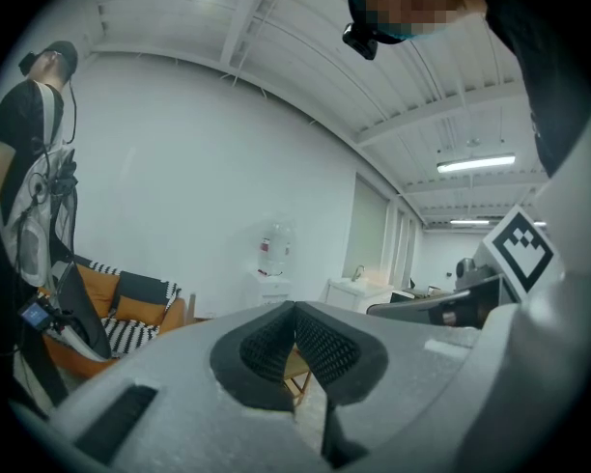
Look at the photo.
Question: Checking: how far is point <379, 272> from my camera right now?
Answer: 294.8 cm

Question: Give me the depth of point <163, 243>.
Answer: 90.5 cm

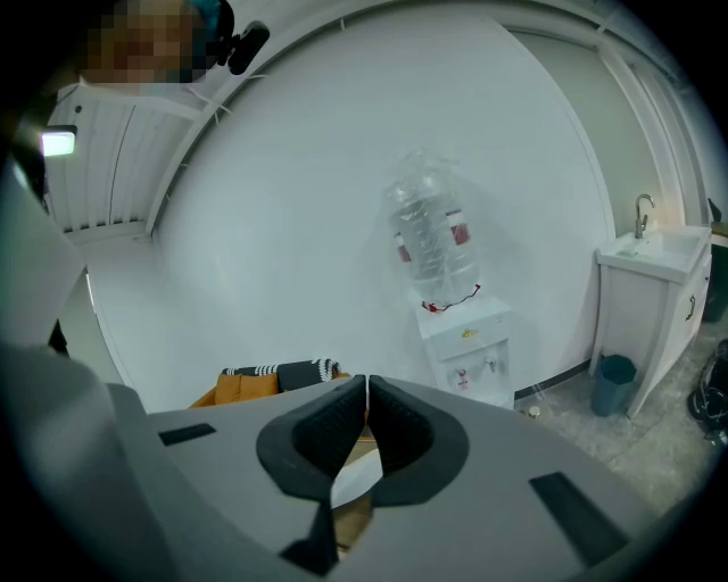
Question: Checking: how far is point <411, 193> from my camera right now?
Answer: 46.0 cm

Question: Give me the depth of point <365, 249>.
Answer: 78.7 cm

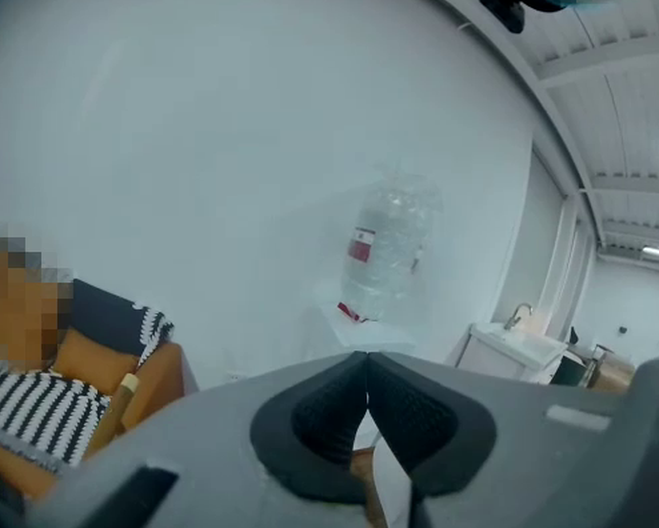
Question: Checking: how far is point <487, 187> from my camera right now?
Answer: 91.9 cm

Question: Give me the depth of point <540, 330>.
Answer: 167.5 cm

